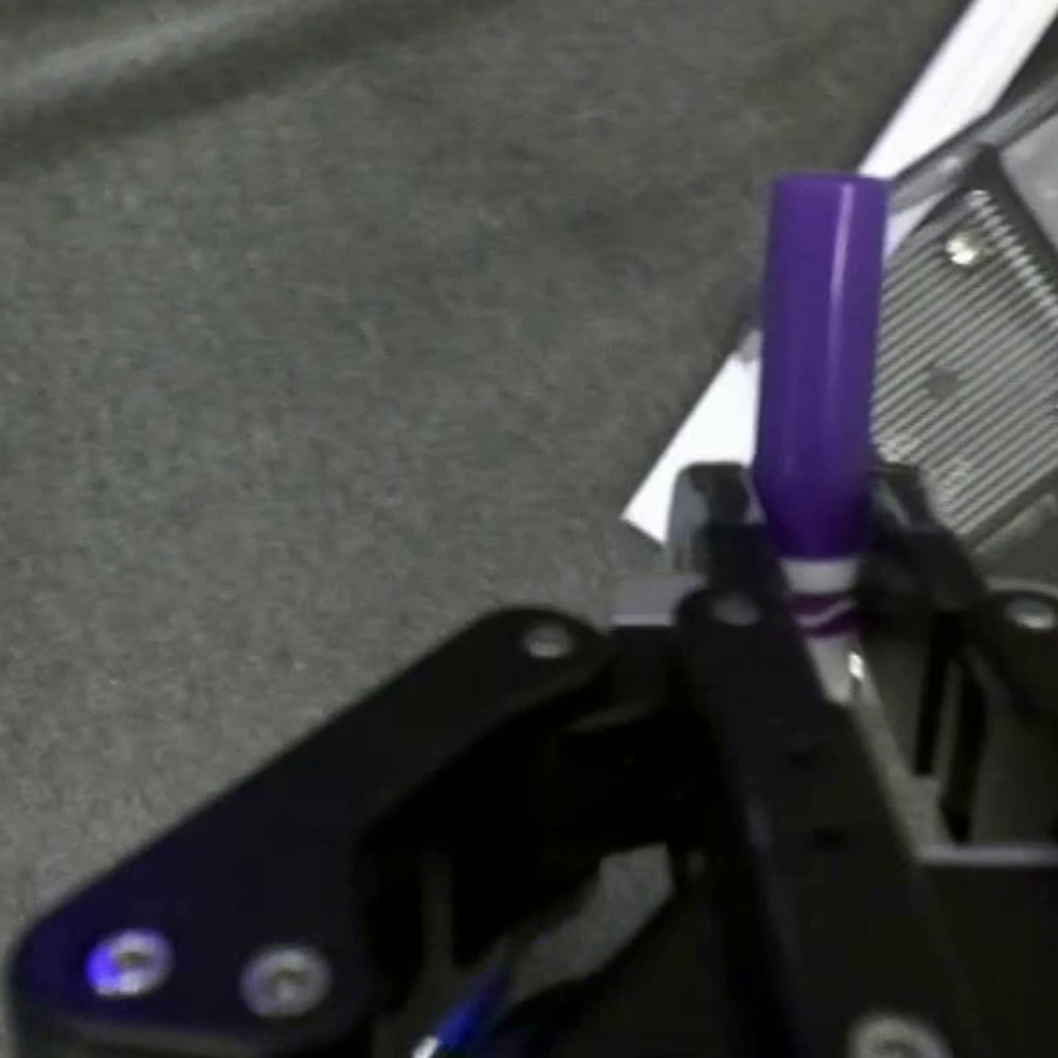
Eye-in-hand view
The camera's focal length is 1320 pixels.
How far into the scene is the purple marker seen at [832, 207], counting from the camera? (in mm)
Around 153 mm.

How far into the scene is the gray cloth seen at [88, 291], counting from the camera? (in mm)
Around 348 mm.

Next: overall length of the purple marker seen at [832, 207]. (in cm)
Around 5.0 cm.

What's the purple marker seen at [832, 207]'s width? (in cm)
Around 1.3 cm.

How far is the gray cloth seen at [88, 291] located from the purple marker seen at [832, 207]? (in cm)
Around 25.1 cm.

